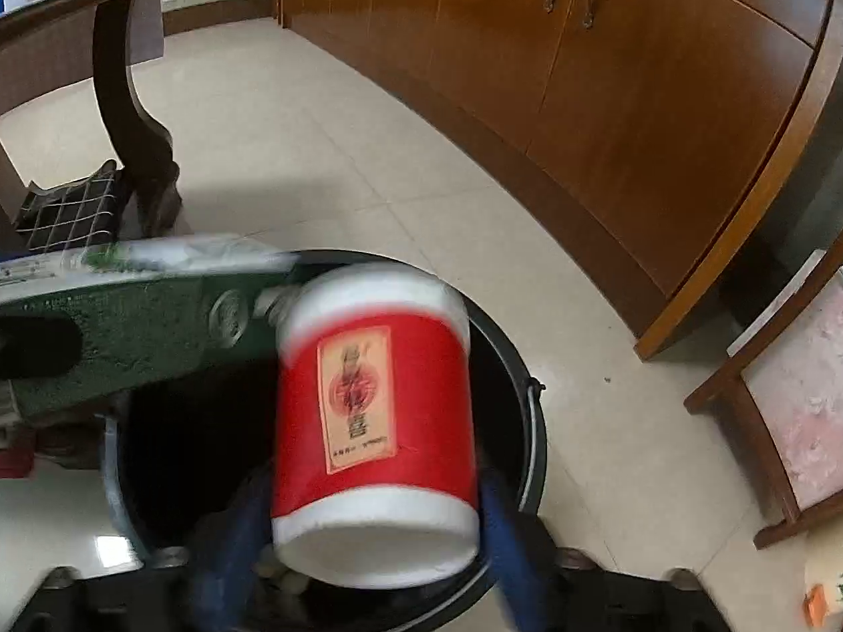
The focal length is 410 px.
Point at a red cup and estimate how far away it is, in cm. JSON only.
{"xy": [374, 493], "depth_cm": 8.5}
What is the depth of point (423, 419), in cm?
9.7
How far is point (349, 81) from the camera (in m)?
1.057
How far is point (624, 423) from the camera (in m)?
0.492
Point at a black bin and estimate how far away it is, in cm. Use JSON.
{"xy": [185, 441], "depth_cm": 28.1}
